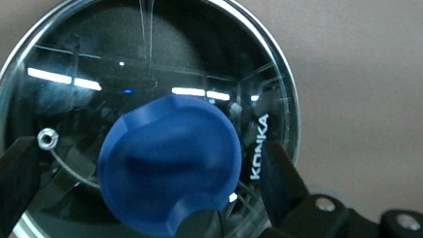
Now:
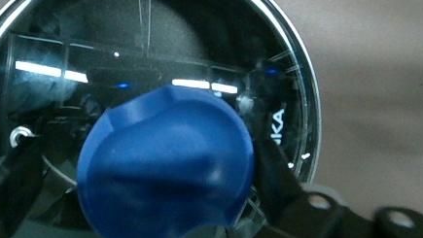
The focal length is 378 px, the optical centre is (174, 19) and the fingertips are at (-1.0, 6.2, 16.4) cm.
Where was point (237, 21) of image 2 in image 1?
[229, 37]
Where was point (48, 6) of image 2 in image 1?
[64, 23]
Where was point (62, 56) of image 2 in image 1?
[74, 65]
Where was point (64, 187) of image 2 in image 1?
[73, 182]
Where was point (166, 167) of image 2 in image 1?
[170, 161]
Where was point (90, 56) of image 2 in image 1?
[99, 66]
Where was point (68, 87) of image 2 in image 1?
[87, 95]
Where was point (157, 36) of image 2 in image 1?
[158, 48]
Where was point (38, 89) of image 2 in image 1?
[61, 97]
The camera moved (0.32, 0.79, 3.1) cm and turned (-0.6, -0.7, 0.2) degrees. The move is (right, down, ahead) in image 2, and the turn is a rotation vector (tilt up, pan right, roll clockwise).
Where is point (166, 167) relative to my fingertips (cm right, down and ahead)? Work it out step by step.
In image 1: (170, 161)
Lens distortion: small, but the shift is too small to rely on once the turn is undone
Depth by eye ≈ 12.9 cm
Right of the camera = (x - centre x) · depth / focal length = (166 - 174) · 12.9 / 378 = -0.3 cm
Down from the camera = (y - centre y) · depth / focal length = (167 - 19) · 12.9 / 378 = 5.1 cm
From the fingertips = (right, down, depth) - fingertips = (-0.3, 5.1, 12.9) - (-1.0, 6.2, 16.4) = (0.7, -1.1, -3.5) cm
If I closed now, would that point be between the fingertips? maybe
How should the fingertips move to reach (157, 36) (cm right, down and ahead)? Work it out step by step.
In image 1: (158, 48)
Lens distortion: small
Without the rotation = (158, 48) rotated by (0.6, 0.7, -0.2) degrees = (163, 44)
Shift in y = 44 - 36 = 8 px, too small to triangulate
Depth by eye ≈ 21.0 cm
Right of the camera = (x - centre x) · depth / focal length = (157 - 174) · 21.0 / 378 = -0.9 cm
Down from the camera = (y - centre y) · depth / focal length = (36 - 19) · 21.0 / 378 = 0.9 cm
From the fingertips = (right, down, depth) - fingertips = (-0.9, 0.9, 21.0) - (-1.0, 6.2, 16.4) = (0.1, -5.3, 4.6) cm
If I closed now, would that point be between the fingertips? no
